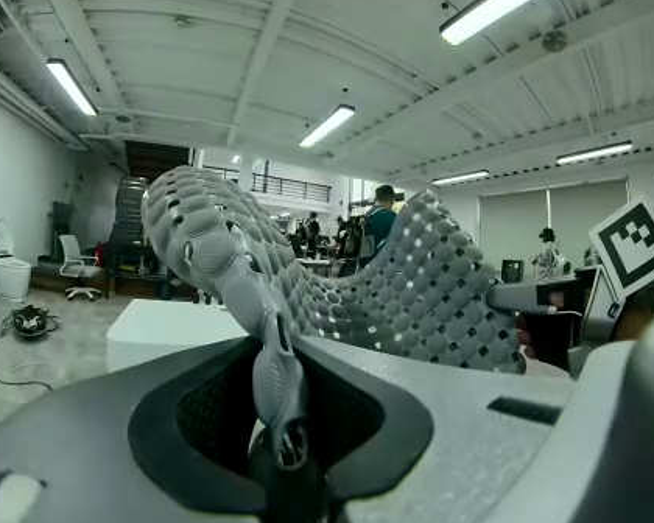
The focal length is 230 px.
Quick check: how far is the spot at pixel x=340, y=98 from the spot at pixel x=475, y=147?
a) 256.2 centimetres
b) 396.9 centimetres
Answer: a)
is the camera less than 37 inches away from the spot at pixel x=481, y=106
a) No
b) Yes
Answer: a)
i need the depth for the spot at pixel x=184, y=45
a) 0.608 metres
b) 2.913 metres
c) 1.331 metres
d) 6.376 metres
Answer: c)
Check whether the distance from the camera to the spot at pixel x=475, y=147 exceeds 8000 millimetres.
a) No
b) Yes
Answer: a)
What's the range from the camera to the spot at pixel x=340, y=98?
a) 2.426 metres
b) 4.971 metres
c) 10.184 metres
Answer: a)
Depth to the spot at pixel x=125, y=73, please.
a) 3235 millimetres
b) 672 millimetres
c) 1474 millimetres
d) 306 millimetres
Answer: c)
